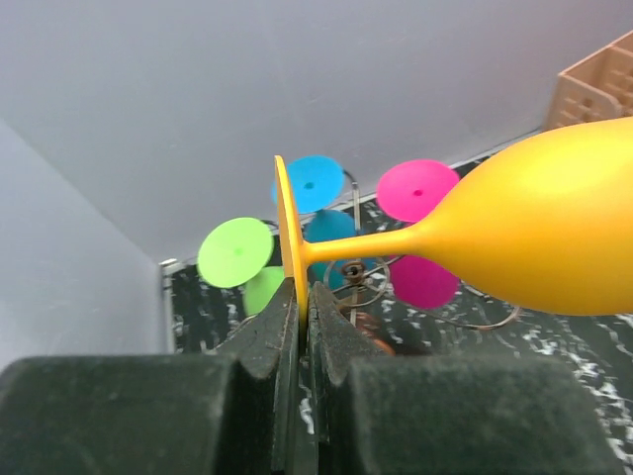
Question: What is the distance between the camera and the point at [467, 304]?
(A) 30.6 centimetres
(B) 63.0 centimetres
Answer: B

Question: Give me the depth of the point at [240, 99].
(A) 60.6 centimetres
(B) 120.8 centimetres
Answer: A

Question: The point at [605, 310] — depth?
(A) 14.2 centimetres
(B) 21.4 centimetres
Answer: A

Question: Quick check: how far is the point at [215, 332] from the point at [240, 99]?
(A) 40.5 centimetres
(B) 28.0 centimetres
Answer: A

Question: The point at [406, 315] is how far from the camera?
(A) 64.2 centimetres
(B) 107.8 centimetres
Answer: A

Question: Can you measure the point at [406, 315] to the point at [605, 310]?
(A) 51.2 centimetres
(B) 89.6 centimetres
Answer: A

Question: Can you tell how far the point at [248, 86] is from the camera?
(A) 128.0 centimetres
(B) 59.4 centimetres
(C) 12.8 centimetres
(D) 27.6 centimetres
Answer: B

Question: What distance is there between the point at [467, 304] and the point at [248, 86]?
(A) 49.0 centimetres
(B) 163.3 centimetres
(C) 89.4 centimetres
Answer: A

